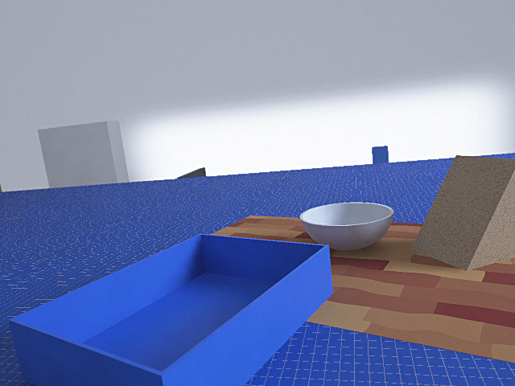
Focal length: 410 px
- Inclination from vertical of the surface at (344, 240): 31°
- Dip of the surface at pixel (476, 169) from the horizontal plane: 55°
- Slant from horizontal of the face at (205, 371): 90°
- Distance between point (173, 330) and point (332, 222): 25 centimetres
